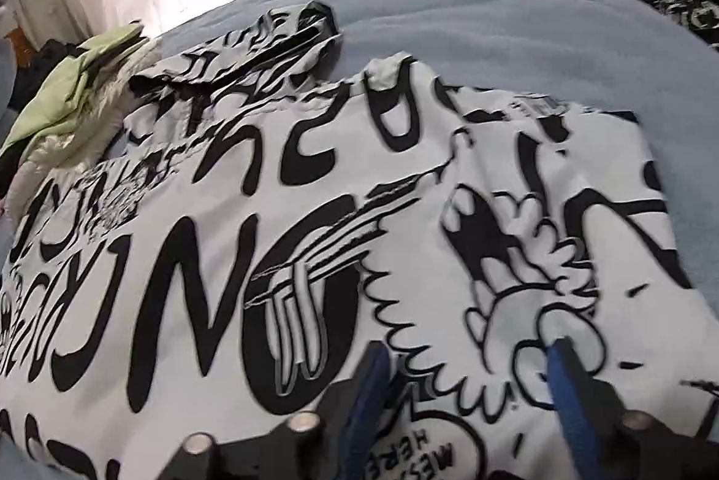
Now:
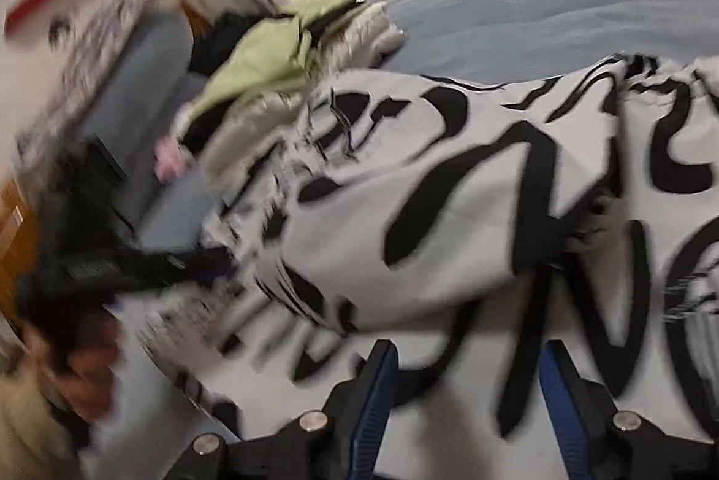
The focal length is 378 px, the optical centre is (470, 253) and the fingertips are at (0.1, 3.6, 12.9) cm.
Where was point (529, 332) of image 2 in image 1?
[147, 321]
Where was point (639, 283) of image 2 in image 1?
[234, 272]
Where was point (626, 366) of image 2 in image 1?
[212, 348]
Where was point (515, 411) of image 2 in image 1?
[143, 389]
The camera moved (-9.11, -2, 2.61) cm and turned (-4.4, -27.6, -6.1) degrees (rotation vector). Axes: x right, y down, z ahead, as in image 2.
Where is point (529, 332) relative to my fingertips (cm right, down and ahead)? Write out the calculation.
In image 1: (147, 321)
Lens distortion: too large to triangulate
Depth by eye ≈ 13.5 cm
Right of the camera = (x - centre x) * depth / focal length = (529 - 470) * 13.5 / 378 = 2.1 cm
Down from the camera = (y - centre y) * depth / focal length = (332 - 253) * 13.5 / 378 = 2.8 cm
Offset = (right, down, depth) - fingertips = (2.1, 2.8, 13.5) - (0.1, 3.6, 12.9) = (2.0, -0.8, 0.6) cm
Between the fingers? maybe
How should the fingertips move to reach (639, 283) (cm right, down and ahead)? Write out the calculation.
In image 1: (234, 272)
Lens distortion: too large to triangulate
Depth by eye ≈ 13.0 cm
Right of the camera ≈ 6.3 cm
Down from the camera ≈ 1.1 cm
Offset = (right, down, depth) - fingertips = (6.3, 1.1, 13.0) - (0.1, 3.6, 12.9) = (6.2, -2.5, 0.1) cm
Between the fingers? no
